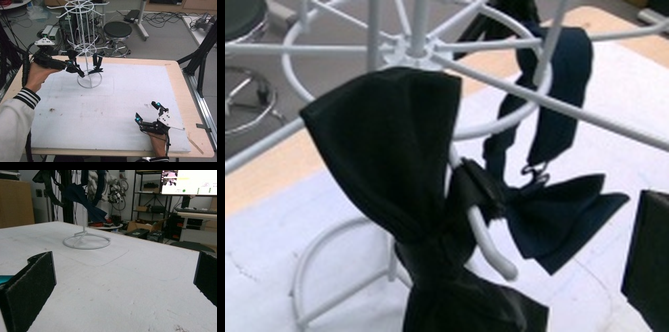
Taking depth into account, the point at <250, 78> and the point at <557, 32> are 140.2 cm apart.
The segment joining the point at <600, 312> and the point at <481, 103> has a length of 24.1 cm.
The extra depth of the point at <481, 103> over the point at <253, 276> is 18.8 cm.
The depth gap between the point at <557, 32> and the farther point at <600, 312> is 17.6 cm.
Comparing how far the point at <250, 78> and the point at <357, 259> are from the camera, the farther is the point at <250, 78>.
